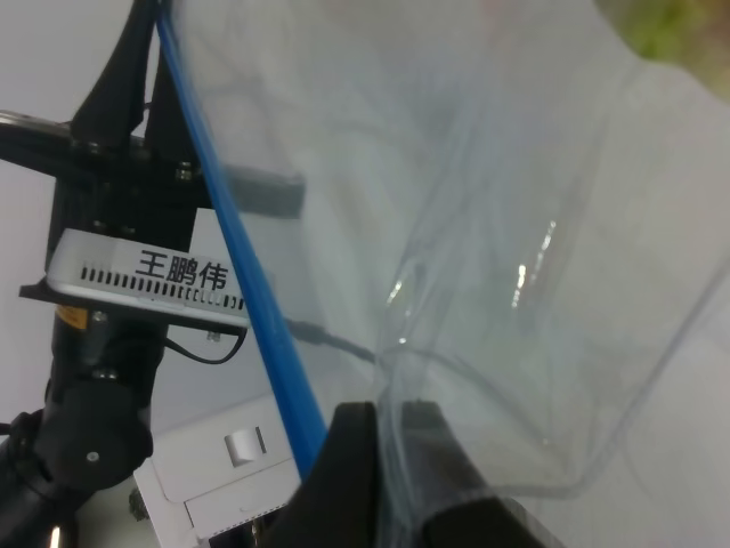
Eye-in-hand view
the spot at (211, 468) farther than the spot at (75, 45) by ... 2.0 feet
distance camera to the spot at (43, 24) ... 2.1 feet
estimated depth of the spot at (259, 497) ... 4.3 feet
nearer the camera, the spot at (41, 89) or the spot at (161, 473) ... the spot at (41, 89)
the spot at (186, 440) depth (from camera) ... 4.1 feet
3D dist the spot at (41, 89) to the spot at (211, 468) ... 2.7 feet
